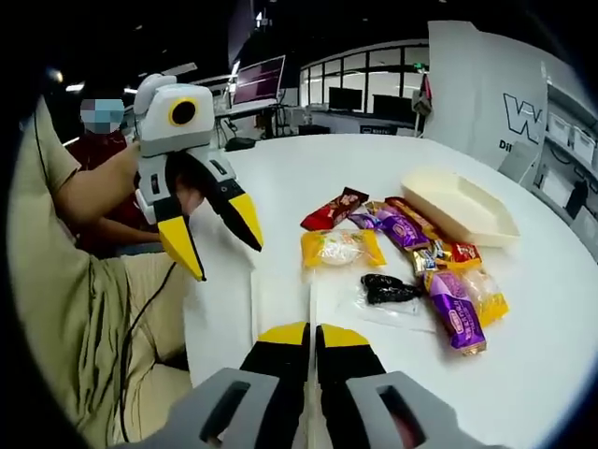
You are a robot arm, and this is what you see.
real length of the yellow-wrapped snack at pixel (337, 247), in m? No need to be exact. About 0.07 m, I think.
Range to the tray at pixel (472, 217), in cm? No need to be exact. Approximately 23 cm.
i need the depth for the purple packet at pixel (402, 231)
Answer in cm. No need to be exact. About 18 cm.
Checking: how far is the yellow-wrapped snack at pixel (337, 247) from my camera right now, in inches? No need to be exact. 7 in, roughly.
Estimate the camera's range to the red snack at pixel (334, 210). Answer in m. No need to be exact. 0.22 m.
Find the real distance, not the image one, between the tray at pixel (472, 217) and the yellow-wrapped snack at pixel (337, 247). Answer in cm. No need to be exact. Just about 24 cm.
